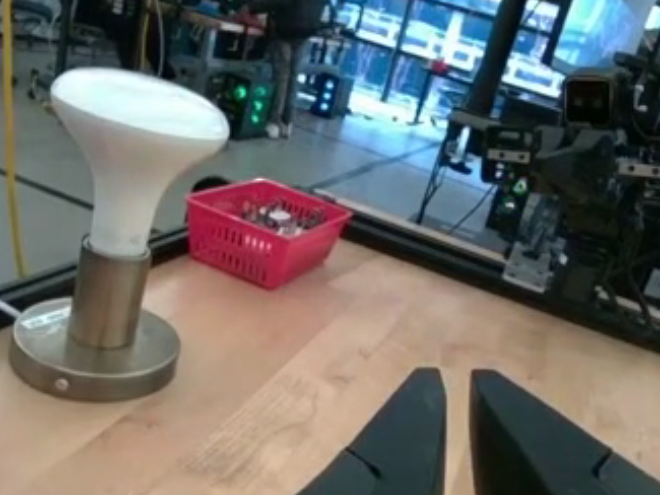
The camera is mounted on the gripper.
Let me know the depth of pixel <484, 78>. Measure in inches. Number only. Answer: 48.7
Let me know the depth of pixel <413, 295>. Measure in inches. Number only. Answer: 26.7
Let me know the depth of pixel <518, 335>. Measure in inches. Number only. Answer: 25.4
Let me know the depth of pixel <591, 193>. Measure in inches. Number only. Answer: 21.7
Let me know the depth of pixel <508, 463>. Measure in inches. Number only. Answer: 3.1
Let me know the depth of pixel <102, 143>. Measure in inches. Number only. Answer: 13.8
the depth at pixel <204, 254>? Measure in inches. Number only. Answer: 24.2
